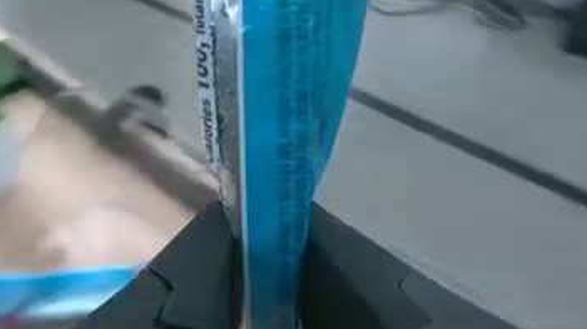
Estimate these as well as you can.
The estimated depth of the blue-and-white wrapped granola bar near <281, 25> from the camera is 7.8 centimetres.
Looking through the camera, pixel <584, 167> is about 206.1 centimetres away.
The range from the camera to pixel <144, 77> is 214.7 centimetres.
